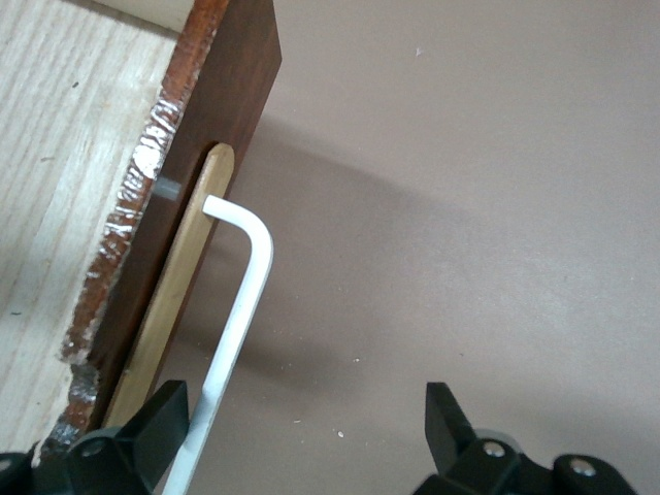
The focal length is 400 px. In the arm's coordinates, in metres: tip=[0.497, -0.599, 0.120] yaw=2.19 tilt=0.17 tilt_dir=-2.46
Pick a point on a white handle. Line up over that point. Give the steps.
White handle: at (228, 211)
Going straight down, the gripper lands at: (321, 352)
Offset right in the picture ≈ -0.022 m
Offset up in the picture ≈ 0.074 m
Picture right, in the arm's axes = (cos(yaw), sin(yaw)) = (cos(2.19), sin(2.19)) = (-0.580, 0.814)
Picture up, in the arm's axes = (-sin(yaw), cos(yaw)) = (-0.814, -0.580)
Move = offset right × picture right + offset up × picture up = -0.022 × (-0.580, 0.814) + 0.074 × (-0.814, -0.580) = (-0.047, -0.061) m
Target = tip + move = (0.497, -0.599) + (-0.047, -0.061) = (0.450, -0.660) m
Length of the move = √((-0.047)² + (-0.061)²) = 0.077 m
Lined up before the move (within 0.02 m)? 0.077 ≥ 0.02, so no
